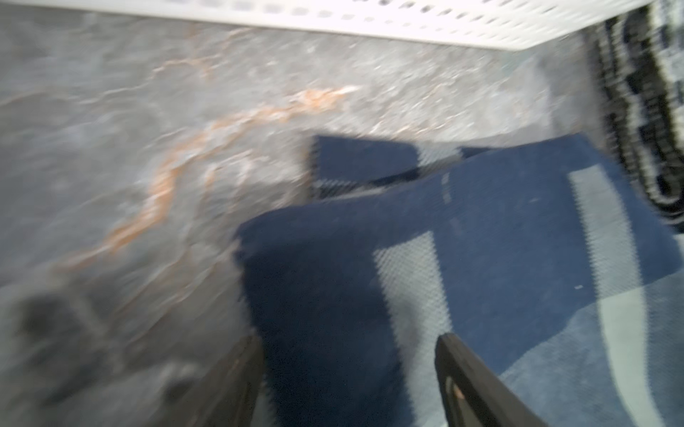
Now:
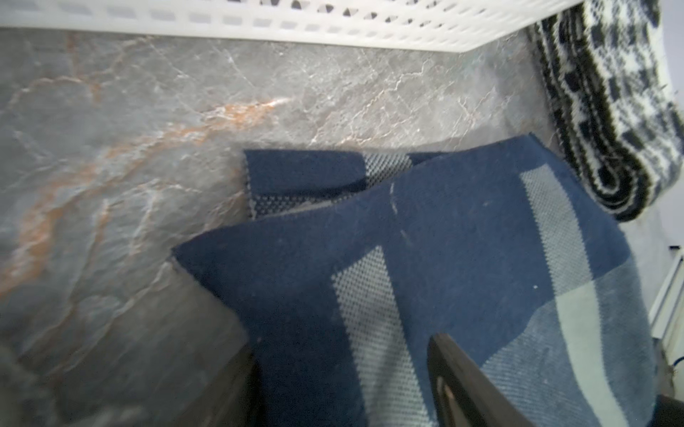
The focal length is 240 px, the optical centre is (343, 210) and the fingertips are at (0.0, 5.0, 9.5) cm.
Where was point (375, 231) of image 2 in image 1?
[426, 218]
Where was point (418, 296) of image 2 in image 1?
[464, 282]
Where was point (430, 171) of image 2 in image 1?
[481, 164]
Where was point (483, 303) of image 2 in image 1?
[525, 297]
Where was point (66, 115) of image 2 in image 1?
[186, 92]
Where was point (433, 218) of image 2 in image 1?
[484, 208]
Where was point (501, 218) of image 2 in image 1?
[547, 215]
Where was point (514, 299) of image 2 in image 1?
[556, 297]
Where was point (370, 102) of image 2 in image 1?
[427, 95]
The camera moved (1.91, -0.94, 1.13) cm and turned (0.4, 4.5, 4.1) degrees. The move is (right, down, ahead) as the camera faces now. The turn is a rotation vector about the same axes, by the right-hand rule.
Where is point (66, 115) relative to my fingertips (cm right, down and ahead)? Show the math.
In image 1: (186, 92)
Lens distortion: small
Without the rotation = (186, 92) rotated by (-0.4, -4.5, -4.1) degrees = (150, 100)
Parallax in x = 150 − 66 = 84 px
Pixels from centre = 150 − 343 = -193 px
Depth = (focal length × move right − pixels from centre × move ahead) / parallax = (240 × 1.91 − (-193) × 1.13) / 84 = (458.4 − (-218.09)) / 84 = 676.49 / 84 = 8.1 cm
Right of the camera ≈ -9.4 cm
Down from the camera ≈ -3.0 cm
Offset = (right, down, depth) − fingertips = (-9.4, -3.0, 8.1) − (0.0, 5.0, 9.5) = (-9.4, -8.0, -1.4) cm
Between the fingers? no
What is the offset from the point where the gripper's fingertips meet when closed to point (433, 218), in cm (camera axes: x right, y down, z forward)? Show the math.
In image 1: (484, 208)
Lens distortion: small
Without the rotation = (484, 208) rotated by (-0.4, -4.5, -4.1) degrees = (459, 201)
Parallax in x = 459 − 433 = 26 px
Pixels from centre = 459 − 343 = 116 px
Depth = (focal length × move right − pixels from centre × move ahead) / parallax = (240 × 1.91 − 116 × 1.13) / 26 = (458.4 − 131.08) / 26 = 327.32 / 26 = 12.6 cm
Right of the camera = (x − centre x) × depth / focal length = (433 − 343) × 12.6 / 240 = 4.7 cm
Down from the camera = (y − centre y) × depth / focal length = (218 − 210) × 12.6 / 240 = 0.4 cm
Offset = (right, down, depth) − fingertips = (4.7, 0.4, 12.6) − (0.0, 5.0, 9.5) = (4.7, -4.6, 3.1) cm
Between the fingers? no
